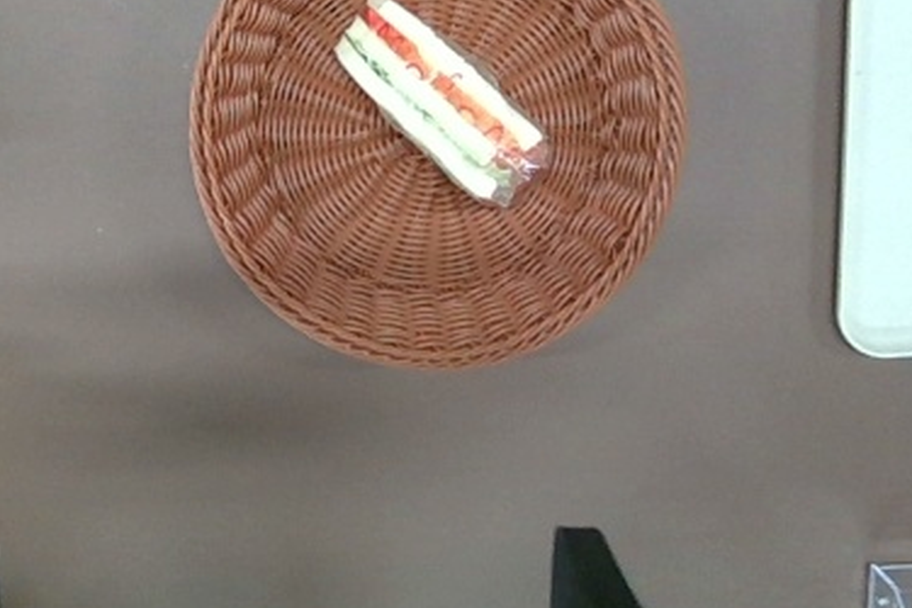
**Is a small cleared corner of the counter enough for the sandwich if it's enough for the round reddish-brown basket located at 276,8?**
yes

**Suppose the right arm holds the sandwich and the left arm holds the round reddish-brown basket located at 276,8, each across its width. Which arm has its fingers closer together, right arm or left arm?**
right arm

